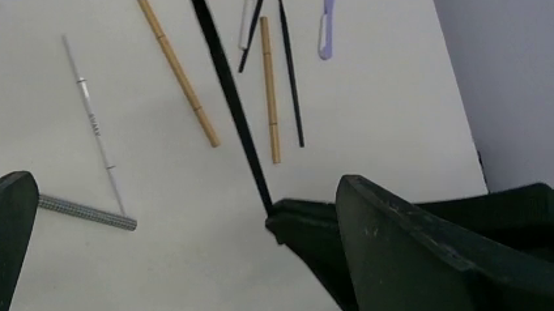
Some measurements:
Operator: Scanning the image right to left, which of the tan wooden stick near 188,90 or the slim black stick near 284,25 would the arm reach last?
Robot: the tan wooden stick
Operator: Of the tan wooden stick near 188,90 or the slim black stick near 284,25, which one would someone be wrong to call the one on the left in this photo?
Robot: the slim black stick
